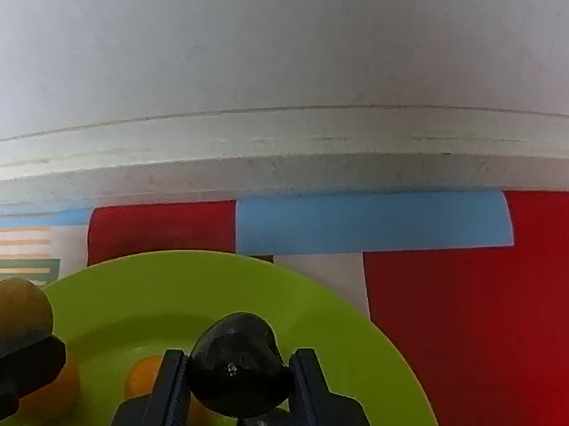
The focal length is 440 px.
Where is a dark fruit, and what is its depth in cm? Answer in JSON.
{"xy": [238, 373], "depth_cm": 10.2}
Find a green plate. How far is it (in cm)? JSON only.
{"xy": [119, 312], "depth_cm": 19.7}
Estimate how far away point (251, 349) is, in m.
0.105
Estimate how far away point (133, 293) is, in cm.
20.2
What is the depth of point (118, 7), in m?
0.183
